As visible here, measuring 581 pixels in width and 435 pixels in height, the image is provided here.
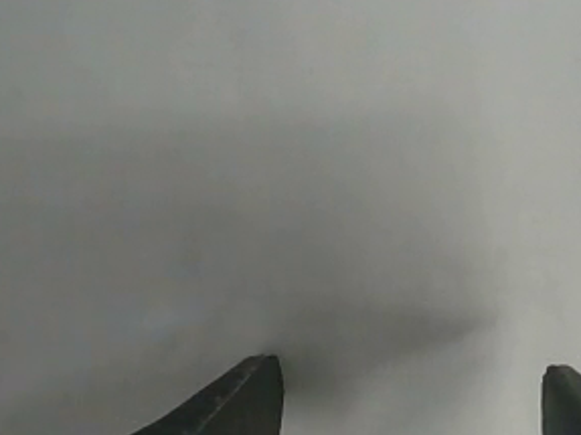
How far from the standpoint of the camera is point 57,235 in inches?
5.35

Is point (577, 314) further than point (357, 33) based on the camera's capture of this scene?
Yes

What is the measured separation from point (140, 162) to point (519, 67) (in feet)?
0.224

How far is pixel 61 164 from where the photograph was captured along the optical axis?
13.2cm

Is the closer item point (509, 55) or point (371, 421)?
point (509, 55)

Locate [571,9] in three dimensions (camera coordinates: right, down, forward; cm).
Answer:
(5.1, -3.8, 14.1)

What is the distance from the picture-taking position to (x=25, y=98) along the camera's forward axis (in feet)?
0.420

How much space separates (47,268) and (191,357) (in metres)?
0.029

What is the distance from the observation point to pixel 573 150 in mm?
151

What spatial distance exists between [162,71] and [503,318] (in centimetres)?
8.2

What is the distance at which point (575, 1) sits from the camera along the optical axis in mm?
140

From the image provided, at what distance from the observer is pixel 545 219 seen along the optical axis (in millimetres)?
154

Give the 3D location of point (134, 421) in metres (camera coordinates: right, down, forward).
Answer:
(-0.029, 0.038, 0.150)

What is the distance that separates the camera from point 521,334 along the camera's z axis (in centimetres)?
16.3

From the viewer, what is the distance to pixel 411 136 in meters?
0.143

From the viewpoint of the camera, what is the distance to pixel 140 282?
0.464 ft

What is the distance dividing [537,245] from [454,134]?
0.031 meters

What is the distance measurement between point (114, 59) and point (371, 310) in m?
0.064

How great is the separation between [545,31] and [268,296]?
0.070 metres

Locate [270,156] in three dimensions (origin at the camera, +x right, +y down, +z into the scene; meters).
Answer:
(-0.003, -0.010, 0.138)
